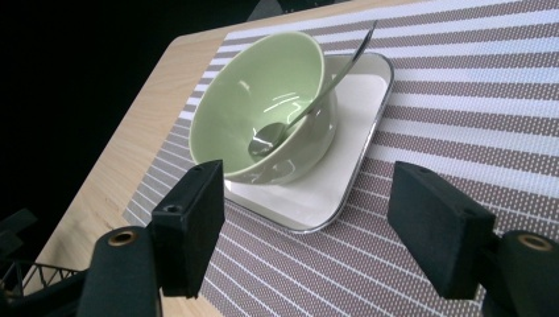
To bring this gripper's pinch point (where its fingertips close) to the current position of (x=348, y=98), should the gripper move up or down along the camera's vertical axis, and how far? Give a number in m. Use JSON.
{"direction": "up", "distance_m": 0.057}

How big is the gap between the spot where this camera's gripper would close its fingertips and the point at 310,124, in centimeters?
7.0

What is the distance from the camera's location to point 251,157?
0.828 ft

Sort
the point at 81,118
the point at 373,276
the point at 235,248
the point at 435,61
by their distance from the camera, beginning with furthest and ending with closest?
the point at 81,118
the point at 235,248
the point at 435,61
the point at 373,276

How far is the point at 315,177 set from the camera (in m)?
0.225

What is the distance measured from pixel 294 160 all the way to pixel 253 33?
27.0cm

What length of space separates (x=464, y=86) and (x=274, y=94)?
14.6 cm

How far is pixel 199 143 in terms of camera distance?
22.8 centimetres

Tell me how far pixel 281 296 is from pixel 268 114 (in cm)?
15.2

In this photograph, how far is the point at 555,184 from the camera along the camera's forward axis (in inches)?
5.69

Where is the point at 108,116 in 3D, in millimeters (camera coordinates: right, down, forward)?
(-632, -154, 1058)

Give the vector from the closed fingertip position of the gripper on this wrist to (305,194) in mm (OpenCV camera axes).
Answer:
(11, 22, 112)

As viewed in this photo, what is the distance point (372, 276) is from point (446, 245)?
11.3 cm

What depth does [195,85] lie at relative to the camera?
423mm

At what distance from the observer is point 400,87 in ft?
0.727

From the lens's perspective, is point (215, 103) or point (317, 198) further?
point (215, 103)

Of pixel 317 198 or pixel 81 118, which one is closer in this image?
pixel 317 198

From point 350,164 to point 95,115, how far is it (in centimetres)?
109.1

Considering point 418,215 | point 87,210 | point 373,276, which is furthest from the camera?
point 87,210

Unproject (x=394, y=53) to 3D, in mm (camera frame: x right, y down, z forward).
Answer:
(97, -88, 239)

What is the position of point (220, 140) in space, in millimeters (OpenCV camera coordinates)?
(-50, -15, 244)

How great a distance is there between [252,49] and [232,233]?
0.158m

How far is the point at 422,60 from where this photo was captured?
221mm

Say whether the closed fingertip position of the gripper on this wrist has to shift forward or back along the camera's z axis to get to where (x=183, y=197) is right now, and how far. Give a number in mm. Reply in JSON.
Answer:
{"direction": "back", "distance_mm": 38}

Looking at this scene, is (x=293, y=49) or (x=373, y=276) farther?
(x=293, y=49)

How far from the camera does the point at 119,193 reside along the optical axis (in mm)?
412

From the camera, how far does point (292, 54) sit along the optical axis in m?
0.227
